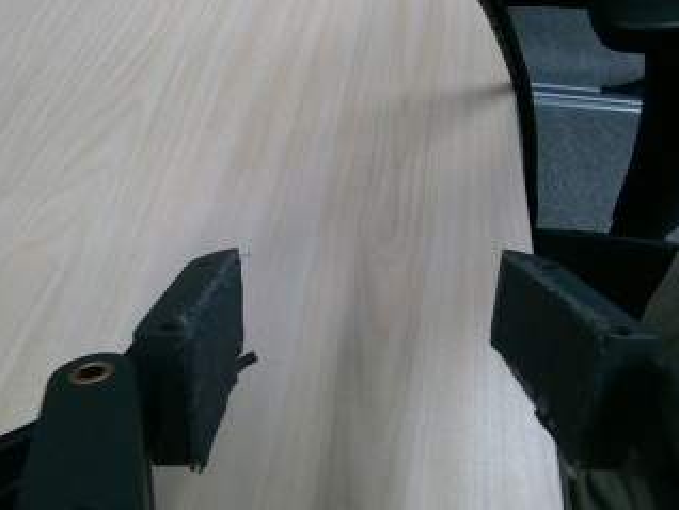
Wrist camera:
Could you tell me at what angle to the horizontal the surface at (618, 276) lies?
18 deg.

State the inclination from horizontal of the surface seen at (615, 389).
50 deg.

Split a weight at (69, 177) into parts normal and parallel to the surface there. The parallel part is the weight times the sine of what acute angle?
0 deg.

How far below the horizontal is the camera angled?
56 deg.

